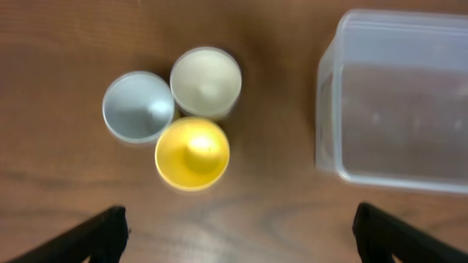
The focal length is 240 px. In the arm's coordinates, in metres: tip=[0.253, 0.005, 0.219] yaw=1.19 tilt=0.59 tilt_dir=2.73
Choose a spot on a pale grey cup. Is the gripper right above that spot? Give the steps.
Pale grey cup: at (139, 105)
Where the gripper would land: (230, 179)
Gap right in the image ≈ -0.119 m
Gap up in the image ≈ 0.095 m
Image right, in the arm's axes = (cos(yaw), sin(yaw)) = (cos(1.19), sin(1.19)) = (0.372, 0.928)
Image up, in the arm's axes = (-sin(yaw), cos(yaw)) = (-0.928, 0.372)
Move = gap right · image right + gap up · image up = -0.119 · (0.372, 0.928) + 0.095 · (-0.928, 0.372) = (-0.132, -0.075) m
Target = tip + move = (0.253, 0.005) + (-0.132, -0.075) = (0.121, -0.070) m
Distance to move = √((-0.132)² + (-0.075)²) = 0.152 m
Lined up (within 0.02 m)? 0.152 ≥ 0.02, so no
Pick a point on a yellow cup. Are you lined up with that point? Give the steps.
Yellow cup: at (192, 146)
Where the gripper would land: (230, 179)
Gap right in the image ≈ -0.048 m
Gap up in the image ≈ 0.042 m
Image right, in the arm's axes = (cos(yaw), sin(yaw)) = (cos(1.19), sin(1.19)) = (0.372, 0.928)
Image up, in the arm's axes = (-sin(yaw), cos(yaw)) = (-0.928, 0.372)
Move = gap right · image right + gap up · image up = -0.048 · (0.372, 0.928) + 0.042 · (-0.928, 0.372) = (-0.057, -0.029) m
Target = tip + move = (0.253, 0.005) + (-0.057, -0.029) = (0.196, -0.024) m
Distance to move = √((-0.057)² + (-0.029)²) = 0.064 m
Lined up (within 0.02 m)? 0.064 ≥ 0.02, so no
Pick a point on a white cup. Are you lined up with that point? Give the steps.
White cup: at (205, 73)
Where the gripper would land: (230, 179)
Gap right in the image ≈ -0.031 m
Gap up in the image ≈ 0.126 m
Image right, in the arm's axes = (cos(yaw), sin(yaw)) = (cos(1.19), sin(1.19)) = (0.372, 0.928)
Image up, in the arm's axes = (-sin(yaw), cos(yaw)) = (-0.928, 0.372)
Move = gap right · image right + gap up · image up = -0.031 · (0.372, 0.928) + 0.126 · (-0.928, 0.372) = (-0.128, 0.018) m
Target = tip + move = (0.253, 0.005) + (-0.128, 0.018) = (0.125, 0.023) m
Distance to move = √((-0.128)² + 0.018²) = 0.129 m
Lined up (within 0.02 m)? 0.129 ≥ 0.02, so no
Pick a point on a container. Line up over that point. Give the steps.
Container: at (392, 123)
Where the gripper would land: (230, 179)
Gap right in the image ≈ 0.228 m
Gap up in the image ≈ 0.081 m
Image right, in the arm's axes = (cos(yaw), sin(yaw)) = (cos(1.19), sin(1.19)) = (0.372, 0.928)
Image up, in the arm's axes = (-sin(yaw), cos(yaw)) = (-0.928, 0.372)
Move = gap right · image right + gap up · image up = 0.228 · (0.372, 0.928) + 0.081 · (-0.928, 0.372) = (0.010, 0.242) m
Target = tip + move = (0.253, 0.005) + (0.010, 0.242) = (0.263, 0.247) m
Distance to move = √(0.010² + 0.242²) = 0.242 m
Lined up before moving (within 0.02 m)? 0.242 ≥ 0.02, so no
